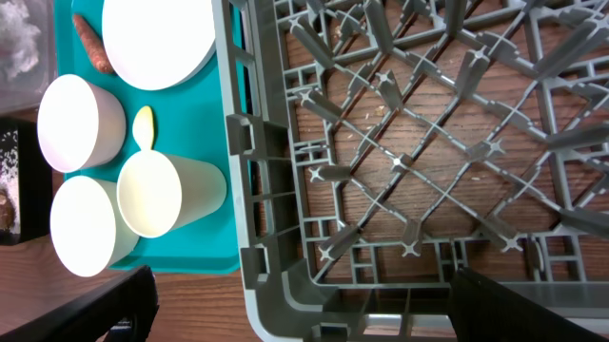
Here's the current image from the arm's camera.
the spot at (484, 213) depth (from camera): 9.7in
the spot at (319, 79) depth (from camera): 11.3in
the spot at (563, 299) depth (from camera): 7.7in
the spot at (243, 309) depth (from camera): 13.3in
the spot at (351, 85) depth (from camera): 10.4in
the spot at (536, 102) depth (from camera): 9.2in
